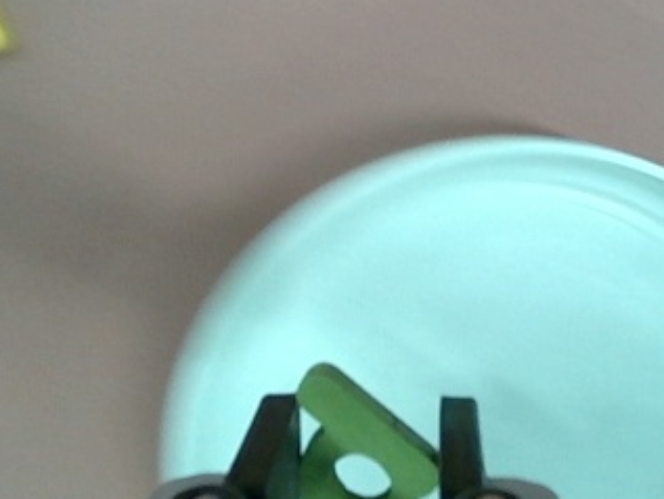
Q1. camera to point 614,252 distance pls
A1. Depth: 23.8 cm.

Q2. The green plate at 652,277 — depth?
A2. 23.8 cm from the camera.

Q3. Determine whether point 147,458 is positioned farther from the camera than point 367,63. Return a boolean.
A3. True

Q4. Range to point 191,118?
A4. Close to 24.7 cm.

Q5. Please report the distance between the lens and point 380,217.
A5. 23.5 cm or so.

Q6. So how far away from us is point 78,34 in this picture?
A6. It's about 24.4 cm away.

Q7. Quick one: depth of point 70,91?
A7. Depth: 24.8 cm.

